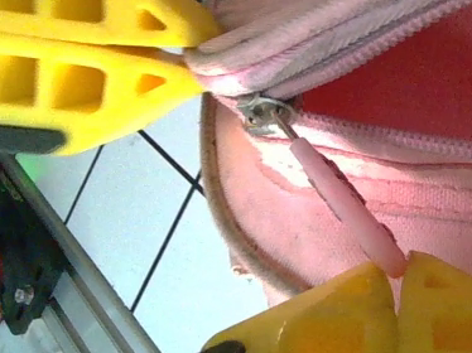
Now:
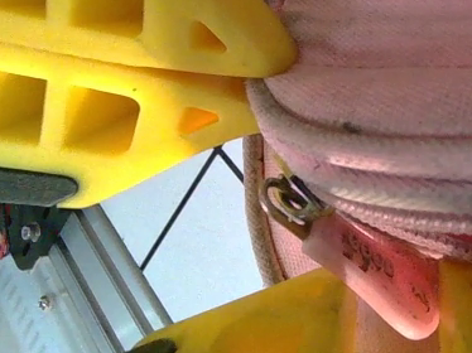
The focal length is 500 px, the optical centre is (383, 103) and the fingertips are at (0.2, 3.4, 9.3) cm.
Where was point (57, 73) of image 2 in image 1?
[45, 54]
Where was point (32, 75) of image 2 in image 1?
[27, 55]
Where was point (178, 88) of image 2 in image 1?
[134, 60]
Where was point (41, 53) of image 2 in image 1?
[32, 39]
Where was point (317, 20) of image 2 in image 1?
[239, 12]
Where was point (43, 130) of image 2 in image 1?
[36, 97]
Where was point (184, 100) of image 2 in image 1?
[140, 68]
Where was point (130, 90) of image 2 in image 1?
[99, 62]
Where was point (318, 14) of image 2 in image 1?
[240, 8]
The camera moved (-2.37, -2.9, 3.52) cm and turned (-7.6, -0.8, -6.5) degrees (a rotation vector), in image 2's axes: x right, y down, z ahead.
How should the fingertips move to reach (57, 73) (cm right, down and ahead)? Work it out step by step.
In image 1: (45, 54)
Lens distortion: small
Without the rotation = (45, 54) rotated by (7.6, 0.8, 6.5) degrees = (58, -52)
Parallax in y = -52 − 73 = -125 px
Pixels from centre = -52 − 103 = -155 px
Depth = (focal length × move down − pixels from centre × move ahead) ÷ parallax = (500 × (-2.9) − (-155) × 3.52) ÷ (-125) = (-1450 − (-545.6)) ÷ (-125) = -904.4 ÷ (-125) = 7.2 cm
Right of the camera = (x − centre x) × depth ÷ focal length = (57 − 383) × 7.2 ÷ 500 = -4.7 cm
Down from the camera = (y − centre y) × depth ÷ focal length = (73 − 103) × 7.2 ÷ 500 = -0.4 cm
Offset = (right, down, depth) − fingertips = (-4.7, -0.4, 7.2) − (0.2, 3.4, 9.3) = (-4.9, -3.8, -2.1) cm
Between the fingers? no
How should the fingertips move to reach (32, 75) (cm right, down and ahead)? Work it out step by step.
In image 1: (27, 55)
Lens distortion: small
Without the rotation = (27, 55) rotated by (7.6, 0.8, 6.5) degrees = (40, -53)
Parallax in y = -53 − 75 = -128 px
Pixels from centre = -53 − 103 = -156 px
Depth = (focal length × move down − pixels from centre × move ahead) ÷ parallax = (500 × (-2.9) − (-156) × 3.52) ÷ (-128) = (-1450 − (-549.12)) ÷ (-128) = -900.88 ÷ (-128) = 7.0 cm
Right of the camera = (x − centre x) × depth ÷ focal length = (32 − 383) × 7.0 ÷ 500 = -4.9 cm
Down from the camera = (y − centre y) × depth ÷ focal length = (75 − 103) × 7.0 ÷ 500 = -0.4 cm
Offset = (right, down, depth) − fingertips = (-4.9, -0.4, 7.0) − (0.2, 3.4, 9.3) = (-5.1, -3.8, -2.3) cm
Between the fingers? no
